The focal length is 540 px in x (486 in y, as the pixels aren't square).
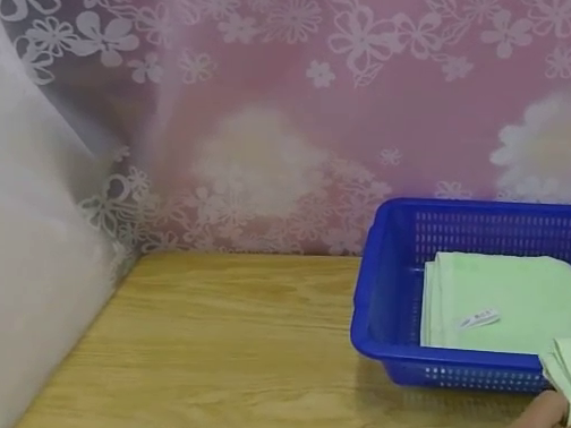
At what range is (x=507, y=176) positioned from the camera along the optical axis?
63.9 centimetres

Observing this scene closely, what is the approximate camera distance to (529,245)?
67.7 centimetres

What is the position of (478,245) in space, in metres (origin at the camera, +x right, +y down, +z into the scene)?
(0.251, 0.048, 0.690)

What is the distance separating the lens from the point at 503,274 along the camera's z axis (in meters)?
0.62

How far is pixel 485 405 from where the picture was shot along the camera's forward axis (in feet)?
1.84

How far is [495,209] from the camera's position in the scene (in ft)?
2.17

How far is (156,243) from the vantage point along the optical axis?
2.759ft

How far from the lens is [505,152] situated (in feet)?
2.02

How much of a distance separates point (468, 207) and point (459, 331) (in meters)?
0.18

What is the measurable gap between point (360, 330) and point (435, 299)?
0.472ft

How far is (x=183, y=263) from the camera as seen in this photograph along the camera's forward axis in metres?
0.82

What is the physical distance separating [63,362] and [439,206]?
1.558ft

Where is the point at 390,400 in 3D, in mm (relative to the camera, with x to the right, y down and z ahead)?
(109, 212, 577)

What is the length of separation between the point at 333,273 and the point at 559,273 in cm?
29.7

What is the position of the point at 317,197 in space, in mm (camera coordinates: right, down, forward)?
(41, -24, 712)

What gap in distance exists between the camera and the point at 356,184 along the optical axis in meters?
0.69
